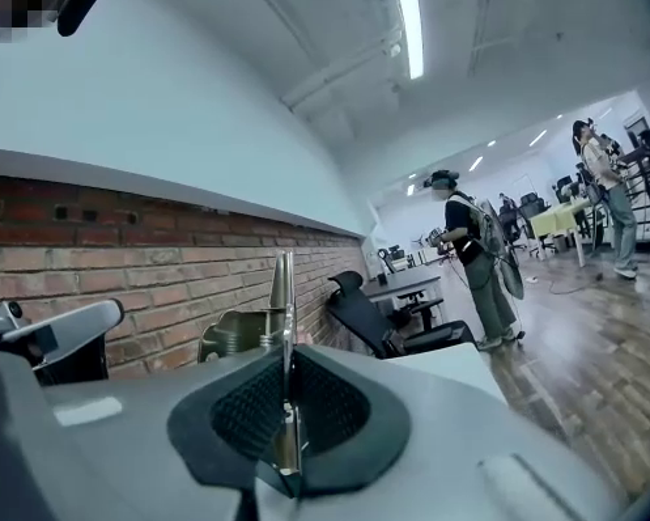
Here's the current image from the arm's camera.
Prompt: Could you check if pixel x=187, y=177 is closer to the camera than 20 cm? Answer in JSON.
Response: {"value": false}

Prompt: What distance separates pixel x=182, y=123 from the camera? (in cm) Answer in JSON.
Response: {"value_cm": 48.8}

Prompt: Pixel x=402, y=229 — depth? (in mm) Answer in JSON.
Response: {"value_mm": 4816}

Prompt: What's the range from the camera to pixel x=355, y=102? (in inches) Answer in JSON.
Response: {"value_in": 92.7}

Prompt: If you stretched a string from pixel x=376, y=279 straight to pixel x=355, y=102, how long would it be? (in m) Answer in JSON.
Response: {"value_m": 2.550}

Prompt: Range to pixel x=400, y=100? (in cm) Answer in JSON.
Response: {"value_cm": 272.9}

